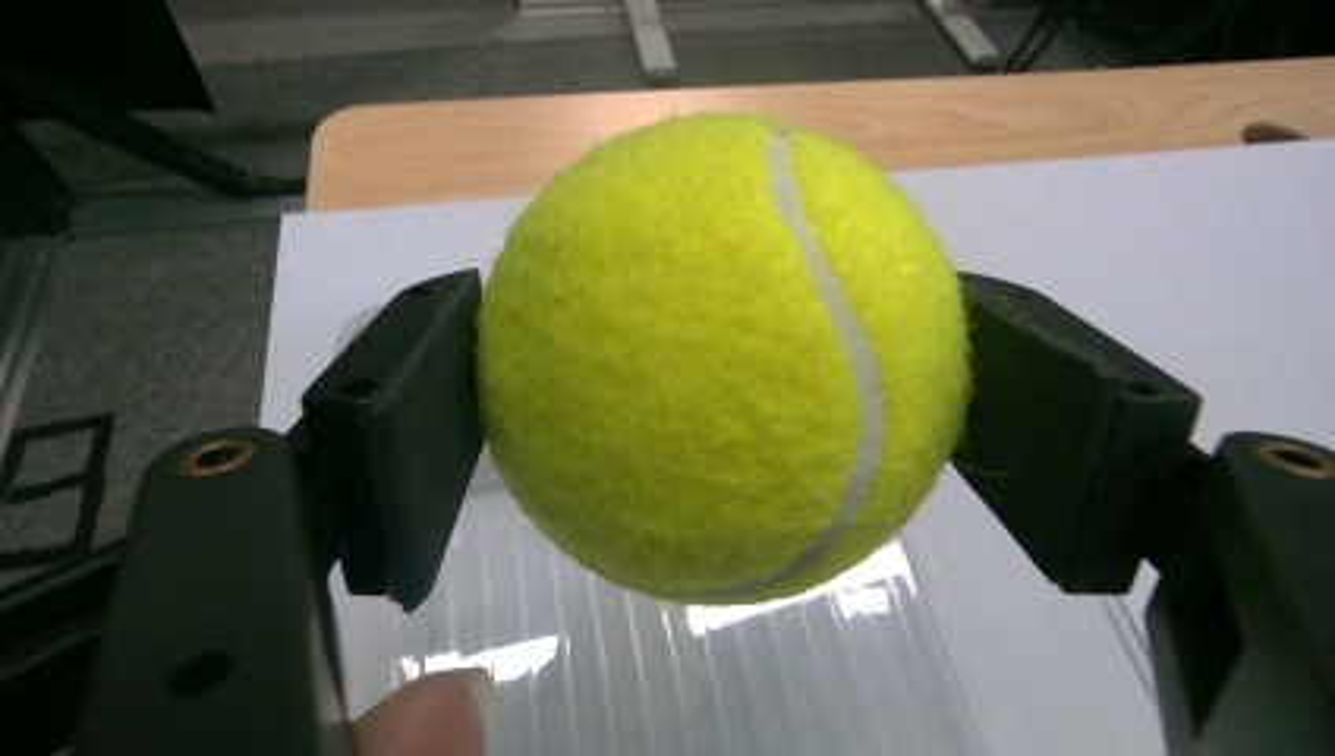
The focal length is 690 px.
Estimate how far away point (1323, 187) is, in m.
0.358
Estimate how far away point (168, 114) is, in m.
1.278
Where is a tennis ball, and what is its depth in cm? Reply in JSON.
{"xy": [725, 341], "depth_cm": 7.7}
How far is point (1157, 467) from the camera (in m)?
0.077
